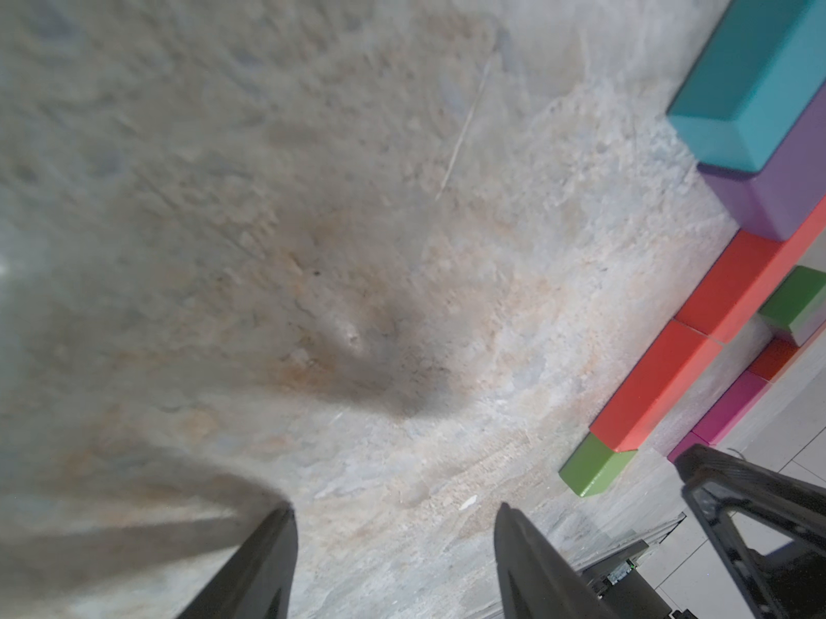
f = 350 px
[request] What's the grasp width for the red block at 680,353? Answer in a sentence.
[reply] A grasp on the red block at 680,353 requires a jaw opening of about 26 mm.
[request] Which of the two, the small green block at 594,465 or the purple block at 769,198, is further from the camera? Answer in a sentence.
[reply] Comparing the small green block at 594,465 with the purple block at 769,198, the object at greater depth is the small green block.
